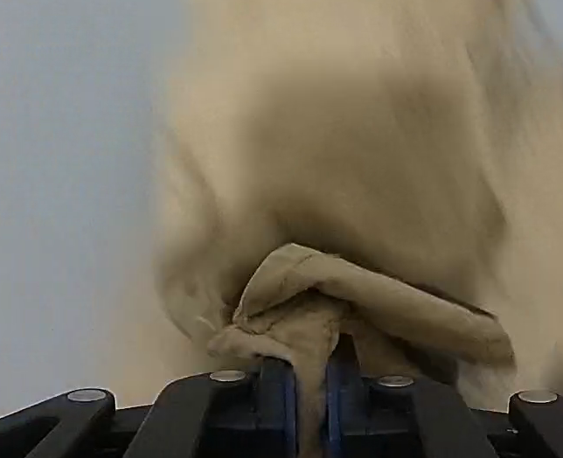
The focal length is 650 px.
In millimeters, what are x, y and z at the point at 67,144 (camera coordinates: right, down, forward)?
(-89, -34, 260)

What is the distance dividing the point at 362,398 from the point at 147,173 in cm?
17.7

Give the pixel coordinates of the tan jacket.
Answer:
(332, 142)

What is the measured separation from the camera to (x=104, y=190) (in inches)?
10.00

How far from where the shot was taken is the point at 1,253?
0.747 ft

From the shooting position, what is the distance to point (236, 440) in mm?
99

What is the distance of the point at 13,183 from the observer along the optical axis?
24.3 cm

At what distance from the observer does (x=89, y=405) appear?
0.10 metres

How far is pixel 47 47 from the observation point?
28.3 cm

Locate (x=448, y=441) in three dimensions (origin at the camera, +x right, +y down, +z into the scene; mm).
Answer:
(22, 29, 83)

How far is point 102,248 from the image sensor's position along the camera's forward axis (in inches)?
9.49

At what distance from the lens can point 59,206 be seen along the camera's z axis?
0.24m
